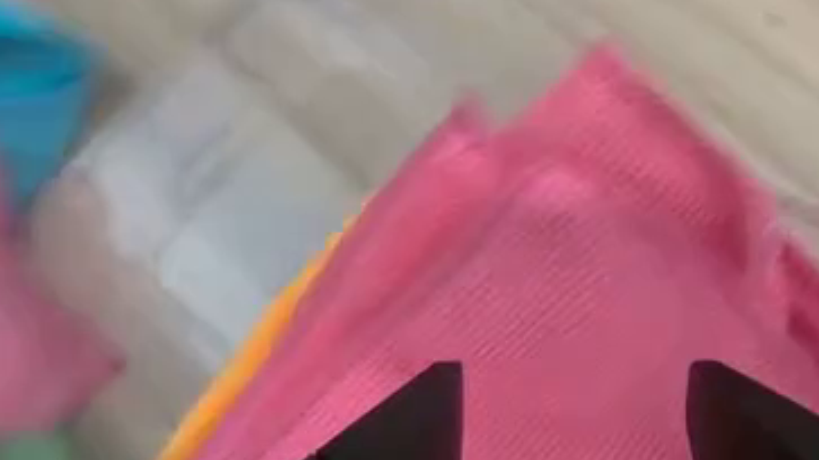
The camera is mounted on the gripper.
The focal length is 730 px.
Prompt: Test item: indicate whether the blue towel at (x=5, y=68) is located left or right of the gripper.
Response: left

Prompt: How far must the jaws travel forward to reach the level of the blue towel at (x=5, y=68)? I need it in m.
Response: 0.158

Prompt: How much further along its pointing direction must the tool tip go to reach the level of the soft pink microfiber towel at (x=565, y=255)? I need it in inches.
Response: 1.8

